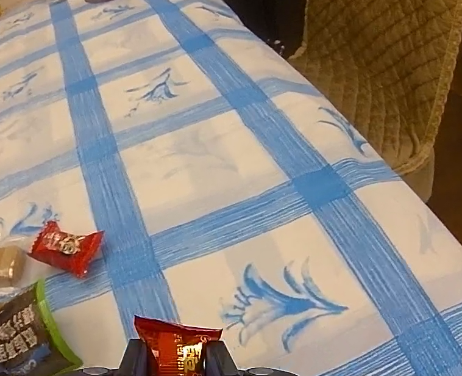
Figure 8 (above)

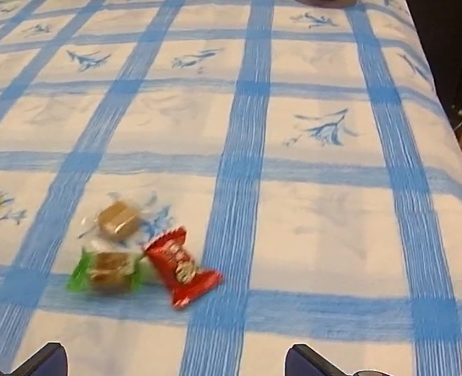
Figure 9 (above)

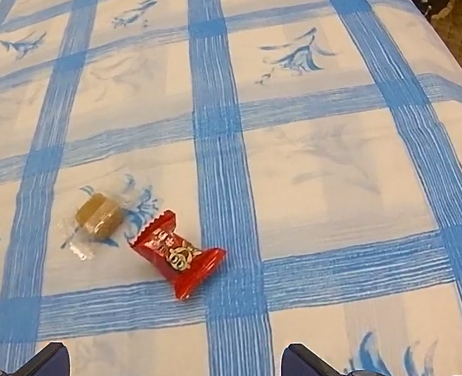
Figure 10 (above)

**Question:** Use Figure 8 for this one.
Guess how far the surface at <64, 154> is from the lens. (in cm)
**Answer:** 32.3

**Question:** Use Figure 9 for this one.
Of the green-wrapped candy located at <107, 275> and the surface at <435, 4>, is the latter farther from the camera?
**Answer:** Yes.

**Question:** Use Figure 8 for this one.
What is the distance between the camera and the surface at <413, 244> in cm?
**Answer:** 23.0

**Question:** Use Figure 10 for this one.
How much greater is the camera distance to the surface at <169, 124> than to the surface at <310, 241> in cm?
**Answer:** 6.4

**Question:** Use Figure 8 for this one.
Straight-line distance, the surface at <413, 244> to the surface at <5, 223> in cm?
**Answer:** 25.5

